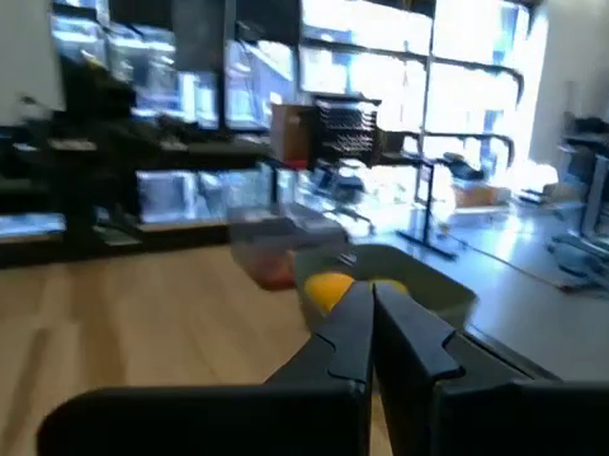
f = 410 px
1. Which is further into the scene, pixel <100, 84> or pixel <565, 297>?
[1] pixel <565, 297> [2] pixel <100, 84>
1
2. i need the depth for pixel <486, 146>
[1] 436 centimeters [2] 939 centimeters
1
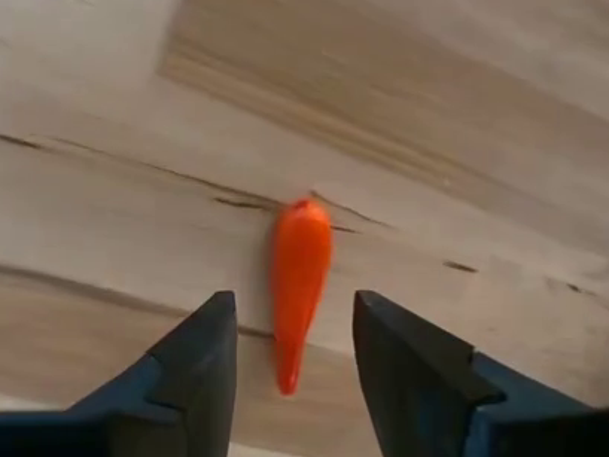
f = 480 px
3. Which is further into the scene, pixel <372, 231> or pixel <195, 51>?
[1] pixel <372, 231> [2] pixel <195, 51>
1
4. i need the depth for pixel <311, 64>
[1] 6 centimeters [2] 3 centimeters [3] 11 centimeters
3
